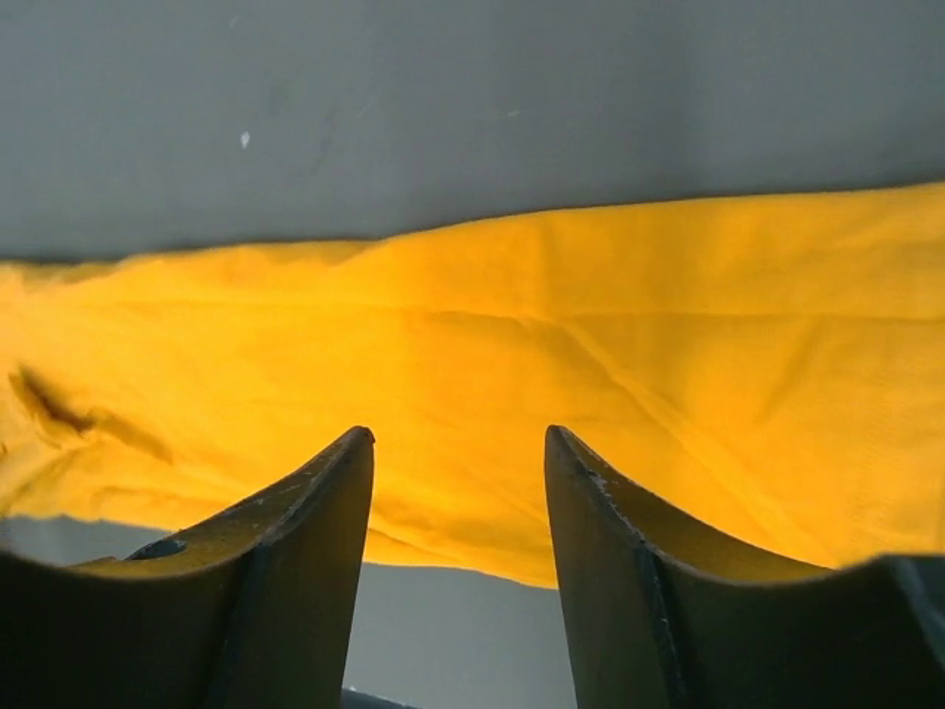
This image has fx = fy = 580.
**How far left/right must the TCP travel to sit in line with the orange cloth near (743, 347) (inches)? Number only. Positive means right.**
+3.7

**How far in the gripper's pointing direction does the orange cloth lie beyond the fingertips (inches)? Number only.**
1.7

